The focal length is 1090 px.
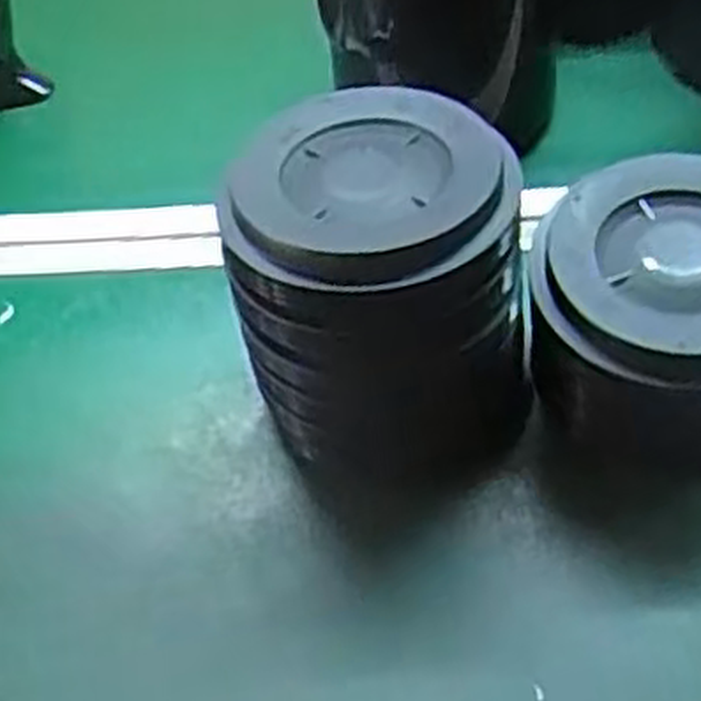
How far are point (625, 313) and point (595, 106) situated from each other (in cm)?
23.7

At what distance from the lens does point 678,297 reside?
1.444ft

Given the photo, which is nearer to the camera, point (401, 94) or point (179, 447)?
point (401, 94)

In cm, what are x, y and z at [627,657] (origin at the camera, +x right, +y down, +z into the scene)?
(10.9, 12.0, 43.2)

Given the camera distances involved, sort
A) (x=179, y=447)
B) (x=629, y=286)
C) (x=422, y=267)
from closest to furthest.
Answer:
(x=422, y=267) → (x=629, y=286) → (x=179, y=447)

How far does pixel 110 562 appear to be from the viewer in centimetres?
46.9

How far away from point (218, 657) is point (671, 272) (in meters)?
0.241

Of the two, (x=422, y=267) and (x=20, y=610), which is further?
(x=20, y=610)

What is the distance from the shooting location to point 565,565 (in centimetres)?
46.1

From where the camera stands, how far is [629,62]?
650mm

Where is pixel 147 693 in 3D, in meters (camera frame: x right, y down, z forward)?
(-0.079, 0.133, 0.435)

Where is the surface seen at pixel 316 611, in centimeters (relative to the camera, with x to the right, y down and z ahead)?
(-1.3, 10.6, 44.9)

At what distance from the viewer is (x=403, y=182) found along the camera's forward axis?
0.431m

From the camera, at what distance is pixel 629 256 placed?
0.453m

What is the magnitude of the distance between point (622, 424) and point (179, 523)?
20.4 cm

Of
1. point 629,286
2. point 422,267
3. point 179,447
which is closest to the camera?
point 422,267

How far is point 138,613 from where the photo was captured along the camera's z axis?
1.489 ft

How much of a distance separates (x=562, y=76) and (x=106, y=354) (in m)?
0.312

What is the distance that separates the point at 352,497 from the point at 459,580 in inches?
2.41

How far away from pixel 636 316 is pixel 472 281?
0.238 ft

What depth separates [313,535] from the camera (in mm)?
476

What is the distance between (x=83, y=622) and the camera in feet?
1.486

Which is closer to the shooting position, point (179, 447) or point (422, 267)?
point (422, 267)
